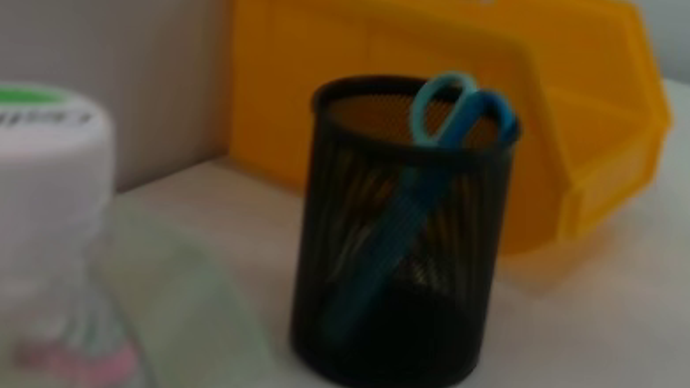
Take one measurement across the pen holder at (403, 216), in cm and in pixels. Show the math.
Real size: about 7.4 cm
Opposite edges: (304, 226), (495, 245)
Apparent size = sqrt((495 - 304)^2 + (245 - 226)^2) = 192 px
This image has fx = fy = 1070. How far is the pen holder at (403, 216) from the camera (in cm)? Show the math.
Depth = focal length * real size / apparent size = 1070 * 7.4 / 192 = 41.2 cm
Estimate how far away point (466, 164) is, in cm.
38.6
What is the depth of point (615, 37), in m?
0.599
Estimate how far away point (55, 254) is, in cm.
15.5
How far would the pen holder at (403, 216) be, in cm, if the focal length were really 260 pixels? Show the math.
Depth = focal length * real size / apparent size = 260 * 7.4 / 192 = 10.0 cm
